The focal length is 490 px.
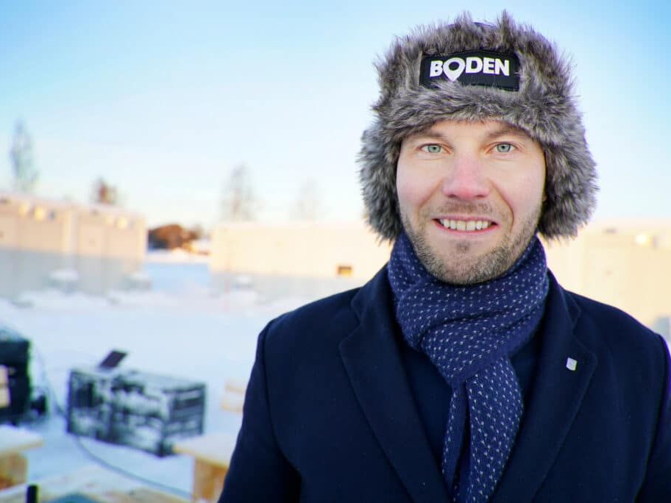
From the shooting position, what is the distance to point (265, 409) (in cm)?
146

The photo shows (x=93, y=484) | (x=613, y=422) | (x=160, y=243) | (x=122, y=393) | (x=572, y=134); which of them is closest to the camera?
(x=613, y=422)

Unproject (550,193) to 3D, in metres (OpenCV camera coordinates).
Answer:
(0.71, -0.19, 1.60)

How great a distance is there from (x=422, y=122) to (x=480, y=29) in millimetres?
332

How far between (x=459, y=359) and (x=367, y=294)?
1.34ft

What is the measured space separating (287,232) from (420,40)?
15.4 metres

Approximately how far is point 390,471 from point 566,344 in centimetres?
61

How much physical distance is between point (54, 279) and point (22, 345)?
12.7 metres

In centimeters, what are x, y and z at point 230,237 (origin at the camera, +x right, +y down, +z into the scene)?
(-396, -54, 1855)

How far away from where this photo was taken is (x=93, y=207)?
1784cm

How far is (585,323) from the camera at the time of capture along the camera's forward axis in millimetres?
1480

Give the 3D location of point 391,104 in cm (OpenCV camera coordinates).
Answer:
(18, -46, 153)

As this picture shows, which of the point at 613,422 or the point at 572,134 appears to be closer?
the point at 613,422

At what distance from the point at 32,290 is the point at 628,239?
17.2m

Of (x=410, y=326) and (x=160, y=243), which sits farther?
(x=160, y=243)

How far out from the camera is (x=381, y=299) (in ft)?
5.00

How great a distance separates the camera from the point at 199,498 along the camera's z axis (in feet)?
11.2

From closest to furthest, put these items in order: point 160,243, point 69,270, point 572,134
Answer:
point 572,134 < point 69,270 < point 160,243

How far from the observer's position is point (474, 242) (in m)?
1.31

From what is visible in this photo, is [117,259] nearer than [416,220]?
No

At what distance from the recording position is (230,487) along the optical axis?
1.41 m

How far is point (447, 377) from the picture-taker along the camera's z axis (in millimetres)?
1310

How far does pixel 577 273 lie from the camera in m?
11.0
